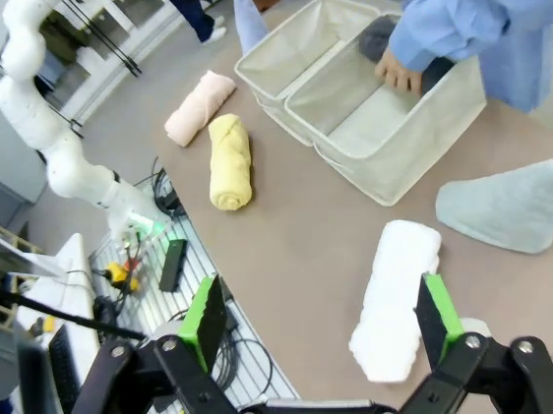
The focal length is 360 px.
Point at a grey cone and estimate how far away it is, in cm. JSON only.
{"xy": [514, 209], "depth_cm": 37.7}
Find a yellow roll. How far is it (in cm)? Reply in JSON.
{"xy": [229, 188], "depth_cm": 66.2}
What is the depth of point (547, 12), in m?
0.366
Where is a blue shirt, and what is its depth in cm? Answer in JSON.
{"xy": [487, 0], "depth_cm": 37.9}
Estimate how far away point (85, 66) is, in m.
3.607
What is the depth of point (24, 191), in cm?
355.9
